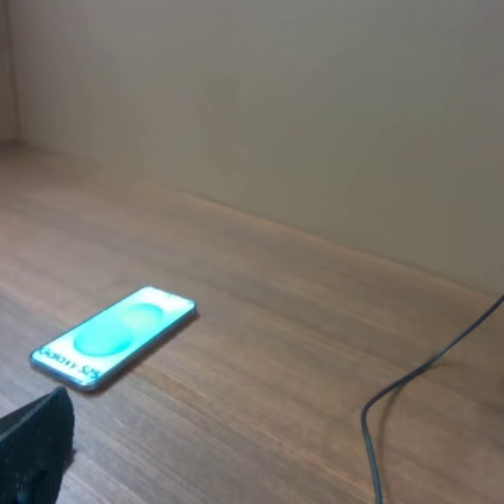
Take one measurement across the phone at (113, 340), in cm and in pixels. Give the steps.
Physical size ≈ 14.1 cm
Opposite edges: (55, 375), (186, 298)
Size in pixels = √((186 - 55)² + (375 - 298)²) = 152 px
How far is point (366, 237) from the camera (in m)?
0.652
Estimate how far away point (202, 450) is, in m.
0.309
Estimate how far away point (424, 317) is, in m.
0.512
